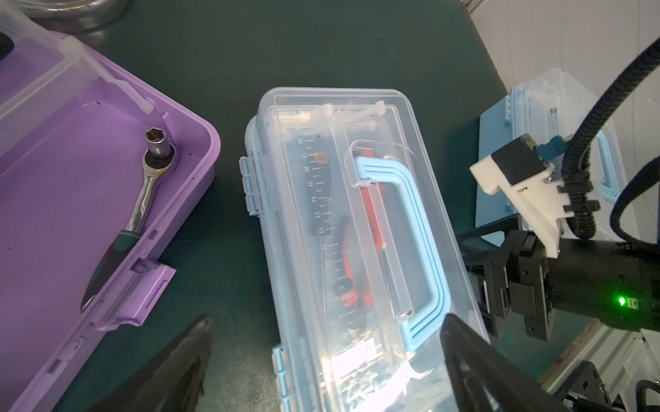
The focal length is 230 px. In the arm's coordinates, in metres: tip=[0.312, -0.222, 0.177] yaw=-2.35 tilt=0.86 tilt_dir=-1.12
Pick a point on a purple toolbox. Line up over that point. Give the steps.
Purple toolbox: at (70, 196)
Going straight down, the gripper lands at: (271, 303)
Error right in the picture ≈ -0.184 m
Error up in the picture ≈ 0.088 m
Picture right, in the arm's axes = (cos(yaw), sin(yaw)) = (cos(-2.35), sin(-2.35)) = (-0.703, -0.711)
Picture up, in the arm's axes = (-sin(yaw), cos(yaw)) = (0.711, -0.703)
Move = error right × picture right + error up × picture up = -0.184 × (-0.703, -0.711) + 0.088 × (0.711, -0.703) = (0.192, 0.069) m
Target = tip + move = (0.312, -0.222) + (0.192, 0.069) = (0.504, -0.153) m
Length of the move = √(0.192² + 0.069²) = 0.204 m
Lined up before moving (within 0.02 m)? 0.204 ≥ 0.02, so no
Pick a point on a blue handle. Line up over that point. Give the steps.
Blue handle: at (425, 243)
Going straight down, the gripper lands at: (271, 303)
Error right in the picture ≈ 0.111 m
Error up in the picture ≈ 0.049 m
Picture right, in the arm's axes = (cos(yaw), sin(yaw)) = (cos(-2.35), sin(-2.35)) = (-0.703, -0.711)
Picture up, in the arm's axes = (-sin(yaw), cos(yaw)) = (0.711, -0.703)
Move = error right × picture right + error up × picture up = 0.111 × (-0.703, -0.711) + 0.049 × (0.711, -0.703) = (-0.043, -0.113) m
Target = tip + move = (0.312, -0.222) + (-0.043, -0.113) = (0.269, -0.335) m
Length of the move = √((-0.043)² + (-0.113)²) = 0.121 m
Lined up before moving (within 0.02 m)? 0.121 ≥ 0.02, so no
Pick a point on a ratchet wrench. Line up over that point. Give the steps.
Ratchet wrench: at (142, 200)
Going straight down, the gripper lands at: (271, 303)
Error right in the picture ≈ -0.129 m
Error up in the picture ≈ 0.089 m
Picture right, in the arm's axes = (cos(yaw), sin(yaw)) = (cos(-2.35), sin(-2.35)) = (-0.703, -0.711)
Picture up, in the arm's axes = (-sin(yaw), cos(yaw)) = (0.711, -0.703)
Move = error right × picture right + error up × picture up = -0.129 × (-0.703, -0.711) + 0.089 × (0.711, -0.703) = (0.154, 0.029) m
Target = tip + move = (0.312, -0.222) + (0.154, 0.029) = (0.466, -0.193) m
Length of the move = √(0.154² + 0.029²) = 0.157 m
Lined up before moving (within 0.02 m)? 0.157 ≥ 0.02, so no
